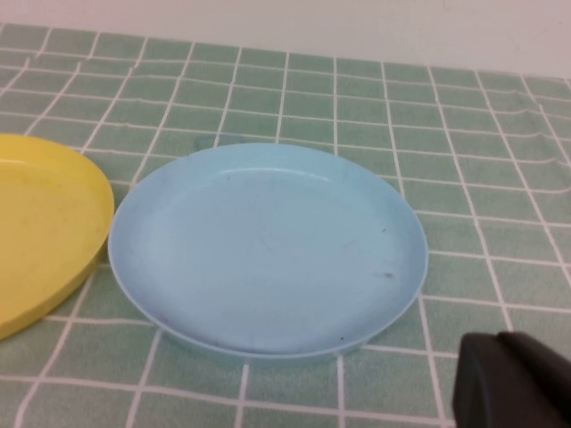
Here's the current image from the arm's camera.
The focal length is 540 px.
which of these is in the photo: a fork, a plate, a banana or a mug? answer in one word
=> plate
Do you think the light blue plate at 268,246 or the point at 304,64 is closer to the camera?
=> The light blue plate at 268,246
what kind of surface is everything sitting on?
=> it's a greenish tiled surface with pale grout lines.
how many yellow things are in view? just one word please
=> one
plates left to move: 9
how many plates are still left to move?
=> there are 9 plates left to move.
